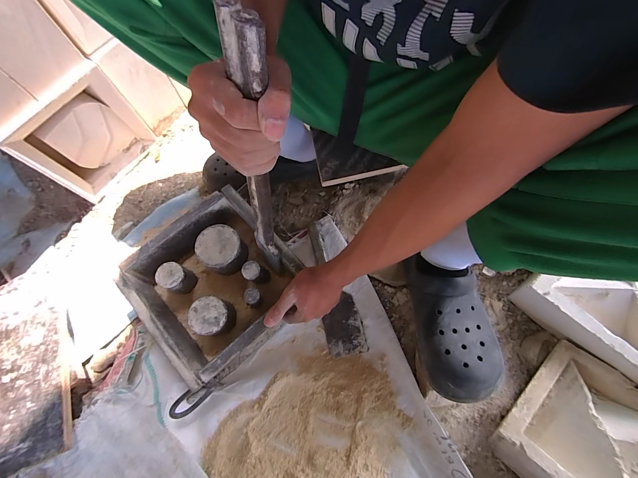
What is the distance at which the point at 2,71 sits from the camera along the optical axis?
397 millimetres

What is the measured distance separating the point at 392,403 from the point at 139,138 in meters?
0.753

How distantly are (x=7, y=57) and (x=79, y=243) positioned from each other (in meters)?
0.332

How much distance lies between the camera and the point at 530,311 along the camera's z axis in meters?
0.505

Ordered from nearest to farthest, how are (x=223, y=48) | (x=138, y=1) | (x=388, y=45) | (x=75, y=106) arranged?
(x=223, y=48), (x=388, y=45), (x=138, y=1), (x=75, y=106)

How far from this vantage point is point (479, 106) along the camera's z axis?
178 mm

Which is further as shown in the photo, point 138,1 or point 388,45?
point 138,1

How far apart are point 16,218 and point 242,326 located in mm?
568

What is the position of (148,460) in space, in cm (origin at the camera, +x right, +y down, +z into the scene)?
(-26.9, 35.1, 44.0)

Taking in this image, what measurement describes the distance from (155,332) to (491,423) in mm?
552

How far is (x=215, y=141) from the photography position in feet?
0.773

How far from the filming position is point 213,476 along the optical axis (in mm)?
438

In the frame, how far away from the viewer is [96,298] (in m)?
0.539

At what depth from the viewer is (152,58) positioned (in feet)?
1.277

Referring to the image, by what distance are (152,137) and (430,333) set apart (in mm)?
710

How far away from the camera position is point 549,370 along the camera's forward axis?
1.430 ft

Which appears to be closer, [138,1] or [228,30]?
[228,30]

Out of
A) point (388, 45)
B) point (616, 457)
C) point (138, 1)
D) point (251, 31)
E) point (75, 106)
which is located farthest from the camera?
point (75, 106)

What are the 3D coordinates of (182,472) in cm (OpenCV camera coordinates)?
(-21.3, 36.6, 43.6)

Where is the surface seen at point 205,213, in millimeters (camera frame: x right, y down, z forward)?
(-198, -45, 484)

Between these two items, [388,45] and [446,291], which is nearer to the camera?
[388,45]

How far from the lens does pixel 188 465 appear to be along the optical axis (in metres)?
0.439

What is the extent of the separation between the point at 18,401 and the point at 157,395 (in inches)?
7.60
